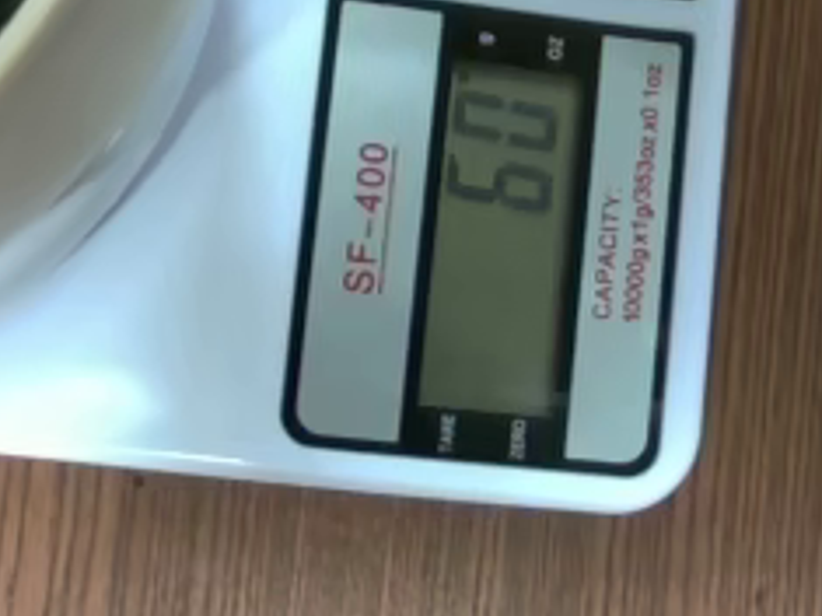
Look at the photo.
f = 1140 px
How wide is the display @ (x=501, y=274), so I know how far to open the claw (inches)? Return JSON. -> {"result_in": 0.8}
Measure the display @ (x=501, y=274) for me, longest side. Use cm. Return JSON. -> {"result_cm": 5.0}
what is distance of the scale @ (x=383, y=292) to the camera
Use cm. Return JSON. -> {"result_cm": 16.5}
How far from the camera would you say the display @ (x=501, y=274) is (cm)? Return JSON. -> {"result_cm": 16.7}
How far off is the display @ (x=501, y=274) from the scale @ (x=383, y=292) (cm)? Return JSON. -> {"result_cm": 1.7}
